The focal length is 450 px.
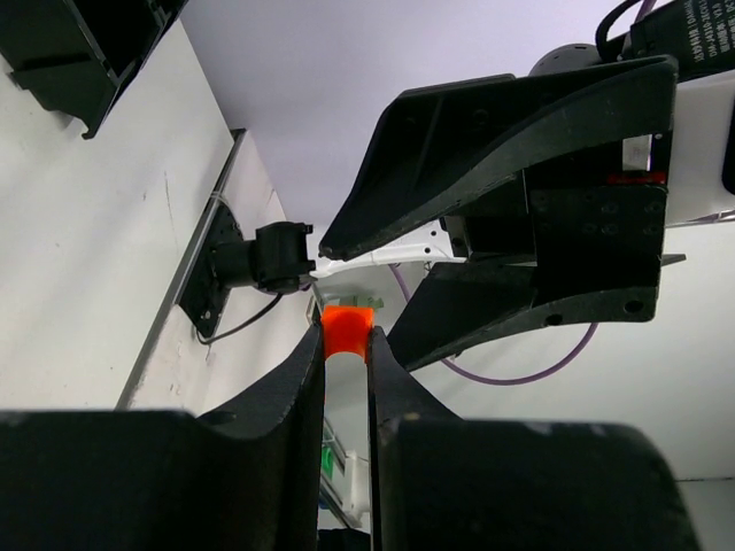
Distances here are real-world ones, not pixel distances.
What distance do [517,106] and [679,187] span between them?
0.234 ft

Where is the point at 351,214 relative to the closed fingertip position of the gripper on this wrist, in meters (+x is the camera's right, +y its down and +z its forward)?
(0.001, -0.040, 0.009)

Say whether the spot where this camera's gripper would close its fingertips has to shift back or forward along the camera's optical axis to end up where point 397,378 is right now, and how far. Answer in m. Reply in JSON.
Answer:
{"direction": "back", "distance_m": 0.051}

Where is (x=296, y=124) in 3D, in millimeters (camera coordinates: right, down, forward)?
(-119, -265, 774)

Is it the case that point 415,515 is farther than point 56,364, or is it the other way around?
point 56,364

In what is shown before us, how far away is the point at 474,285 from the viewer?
207mm

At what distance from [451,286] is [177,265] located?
427 millimetres

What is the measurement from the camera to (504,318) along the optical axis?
187mm

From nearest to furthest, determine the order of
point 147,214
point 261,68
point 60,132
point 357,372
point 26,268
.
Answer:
point 26,268, point 60,132, point 147,214, point 261,68, point 357,372

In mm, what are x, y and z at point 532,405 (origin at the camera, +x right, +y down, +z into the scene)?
(546, 419, 1469)

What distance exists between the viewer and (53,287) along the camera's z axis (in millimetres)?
362

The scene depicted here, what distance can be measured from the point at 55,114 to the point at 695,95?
0.45 m

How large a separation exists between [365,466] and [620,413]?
2.974ft

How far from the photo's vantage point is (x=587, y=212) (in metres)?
0.18

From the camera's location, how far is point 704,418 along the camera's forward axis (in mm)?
1503

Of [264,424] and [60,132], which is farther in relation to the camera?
[60,132]

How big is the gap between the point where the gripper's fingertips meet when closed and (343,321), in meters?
0.008

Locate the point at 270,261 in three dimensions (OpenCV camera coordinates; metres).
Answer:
(-0.119, -0.021, 0.563)

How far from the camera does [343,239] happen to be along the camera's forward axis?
150 millimetres

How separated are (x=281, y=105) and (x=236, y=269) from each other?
320 millimetres

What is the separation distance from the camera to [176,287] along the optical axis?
533 mm

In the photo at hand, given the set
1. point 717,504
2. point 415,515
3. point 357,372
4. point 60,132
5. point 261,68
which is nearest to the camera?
point 415,515

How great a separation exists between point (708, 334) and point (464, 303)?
130.0 centimetres

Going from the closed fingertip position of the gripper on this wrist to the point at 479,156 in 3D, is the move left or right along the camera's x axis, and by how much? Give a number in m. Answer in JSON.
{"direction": "right", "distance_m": 0.043}

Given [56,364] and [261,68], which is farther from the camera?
[261,68]

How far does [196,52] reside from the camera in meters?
0.68

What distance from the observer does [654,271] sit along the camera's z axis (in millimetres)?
185
